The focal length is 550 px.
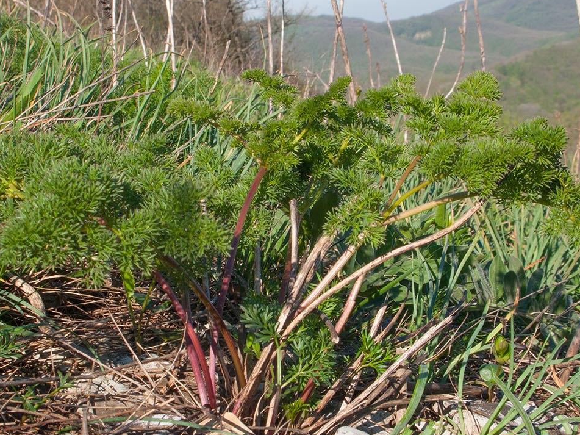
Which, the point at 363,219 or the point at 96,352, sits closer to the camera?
the point at 363,219

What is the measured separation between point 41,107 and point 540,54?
67.3 m

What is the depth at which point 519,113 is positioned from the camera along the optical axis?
89.7ft

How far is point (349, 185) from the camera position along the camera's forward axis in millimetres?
1279

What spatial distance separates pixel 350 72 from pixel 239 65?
7.45m

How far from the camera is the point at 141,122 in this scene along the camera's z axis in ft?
8.44

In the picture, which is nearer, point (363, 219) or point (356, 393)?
point (363, 219)

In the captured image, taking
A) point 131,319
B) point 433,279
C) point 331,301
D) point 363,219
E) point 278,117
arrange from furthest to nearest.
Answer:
point 278,117 → point 433,279 → point 131,319 → point 331,301 → point 363,219

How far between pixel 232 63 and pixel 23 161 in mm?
8271

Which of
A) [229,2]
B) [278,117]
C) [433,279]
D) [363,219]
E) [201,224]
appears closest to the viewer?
[201,224]

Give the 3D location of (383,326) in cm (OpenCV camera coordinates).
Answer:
(32, 37, 192)

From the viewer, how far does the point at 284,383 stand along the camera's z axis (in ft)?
4.35

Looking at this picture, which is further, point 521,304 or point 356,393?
point 521,304

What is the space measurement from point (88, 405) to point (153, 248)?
0.61 m

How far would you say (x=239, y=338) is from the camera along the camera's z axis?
59.6 inches

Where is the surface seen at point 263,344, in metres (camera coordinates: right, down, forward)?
(-0.07, 0.34, 1.46)

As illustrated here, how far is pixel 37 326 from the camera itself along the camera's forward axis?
151cm

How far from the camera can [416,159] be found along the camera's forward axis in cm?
127

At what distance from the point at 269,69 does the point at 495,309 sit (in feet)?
5.76

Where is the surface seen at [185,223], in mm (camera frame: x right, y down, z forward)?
(-189, 11, 976)

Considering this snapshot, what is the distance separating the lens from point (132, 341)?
1688 mm

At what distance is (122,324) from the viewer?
1.72 m

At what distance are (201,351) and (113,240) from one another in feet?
1.71
